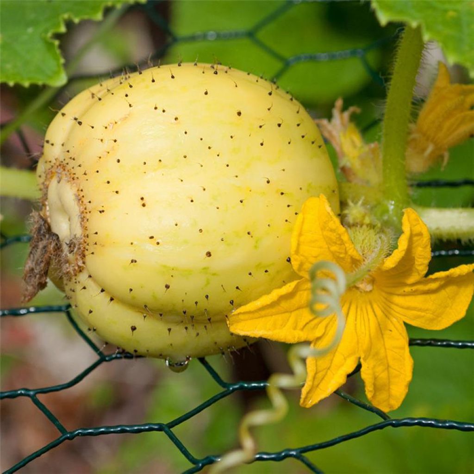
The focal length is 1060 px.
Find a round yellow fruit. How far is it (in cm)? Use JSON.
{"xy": [177, 201], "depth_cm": 23.3}
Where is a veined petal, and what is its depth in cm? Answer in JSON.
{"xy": [332, 360], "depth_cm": 23.4}
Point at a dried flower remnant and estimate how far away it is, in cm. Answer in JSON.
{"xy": [352, 146], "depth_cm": 27.2}
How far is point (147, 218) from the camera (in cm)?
23.4
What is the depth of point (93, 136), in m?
0.245
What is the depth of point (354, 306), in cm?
24.1
